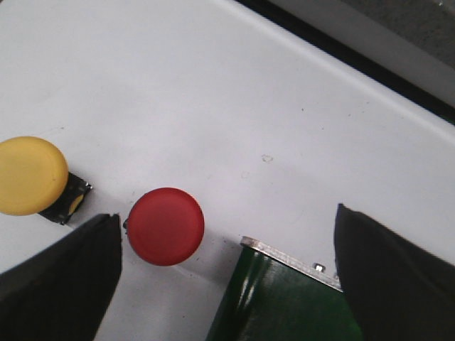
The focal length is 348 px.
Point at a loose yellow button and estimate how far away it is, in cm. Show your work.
Position in the image: (28, 174)
Edge pixels: (36, 213), (50, 142)
Apparent size = sqrt((50 - 36)**2 + (213 - 142)**2) = 72 px
True size ~ 3.5 cm
Depth = focal length * true size / apparent size = 348 * 3.5 / 72 = 16.9 cm
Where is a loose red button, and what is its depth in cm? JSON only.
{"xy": [166, 226], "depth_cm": 17.5}
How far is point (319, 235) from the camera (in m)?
0.268
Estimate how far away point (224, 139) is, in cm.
27.3
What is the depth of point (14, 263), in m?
0.220
